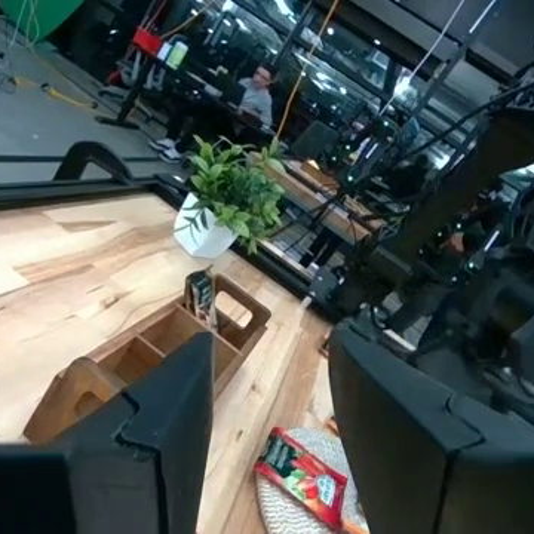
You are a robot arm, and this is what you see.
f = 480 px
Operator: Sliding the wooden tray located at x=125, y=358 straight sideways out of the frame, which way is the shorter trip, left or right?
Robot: left
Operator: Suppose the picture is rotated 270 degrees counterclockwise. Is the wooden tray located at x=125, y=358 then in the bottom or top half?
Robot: top
